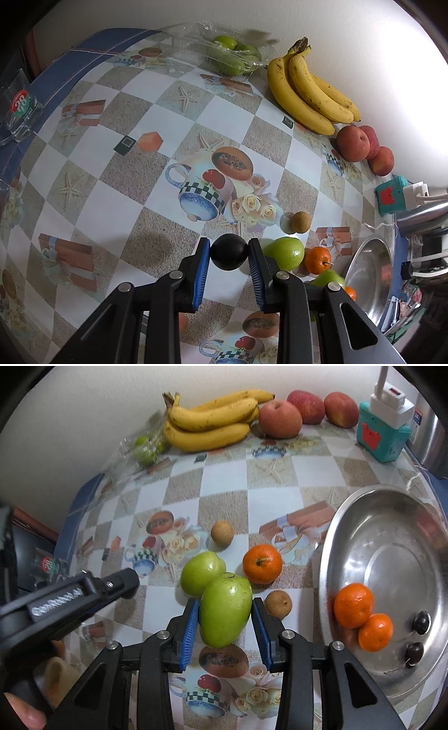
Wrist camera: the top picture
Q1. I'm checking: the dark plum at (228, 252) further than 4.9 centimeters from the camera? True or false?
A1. True.

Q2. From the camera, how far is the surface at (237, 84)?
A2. 25.4 centimeters.

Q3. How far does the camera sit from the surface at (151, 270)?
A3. 15.0 centimeters.

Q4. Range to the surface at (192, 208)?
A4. 17.9 centimeters.

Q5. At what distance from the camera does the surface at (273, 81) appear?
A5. 23.5 centimeters.

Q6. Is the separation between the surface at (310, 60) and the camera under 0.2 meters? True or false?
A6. False.

